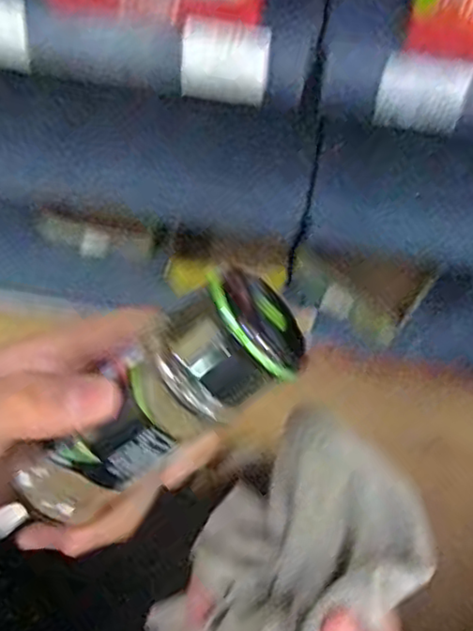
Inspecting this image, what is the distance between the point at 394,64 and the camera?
53.5cm

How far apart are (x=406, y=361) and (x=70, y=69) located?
0.826 m

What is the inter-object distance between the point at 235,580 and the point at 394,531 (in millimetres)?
62

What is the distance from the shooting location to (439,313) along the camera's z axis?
1139 millimetres

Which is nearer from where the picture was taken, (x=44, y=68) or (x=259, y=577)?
(x=259, y=577)

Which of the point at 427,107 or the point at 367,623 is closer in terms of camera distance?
the point at 367,623

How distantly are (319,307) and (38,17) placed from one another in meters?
0.710

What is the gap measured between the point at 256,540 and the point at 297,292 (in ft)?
3.021

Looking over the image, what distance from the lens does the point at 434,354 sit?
1.205 metres

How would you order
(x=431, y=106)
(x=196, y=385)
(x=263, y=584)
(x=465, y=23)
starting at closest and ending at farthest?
(x=196, y=385) → (x=263, y=584) → (x=465, y=23) → (x=431, y=106)

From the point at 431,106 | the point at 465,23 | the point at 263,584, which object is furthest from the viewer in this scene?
the point at 431,106

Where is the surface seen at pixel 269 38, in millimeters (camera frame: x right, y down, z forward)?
(28, -217, 545)

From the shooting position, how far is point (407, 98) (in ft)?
1.810

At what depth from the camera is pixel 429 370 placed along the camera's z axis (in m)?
1.232

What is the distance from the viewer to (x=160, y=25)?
553mm

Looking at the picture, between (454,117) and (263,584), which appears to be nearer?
(263,584)

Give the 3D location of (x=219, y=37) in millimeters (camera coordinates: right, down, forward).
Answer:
(-12, -218, 550)

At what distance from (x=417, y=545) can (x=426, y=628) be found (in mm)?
1278

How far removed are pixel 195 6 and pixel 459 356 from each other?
2.781 feet

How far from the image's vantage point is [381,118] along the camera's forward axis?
0.569m

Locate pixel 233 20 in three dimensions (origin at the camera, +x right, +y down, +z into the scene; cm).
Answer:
(-0.1, -22.8, 54.1)

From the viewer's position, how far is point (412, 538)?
230 millimetres

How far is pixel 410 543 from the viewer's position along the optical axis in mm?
229
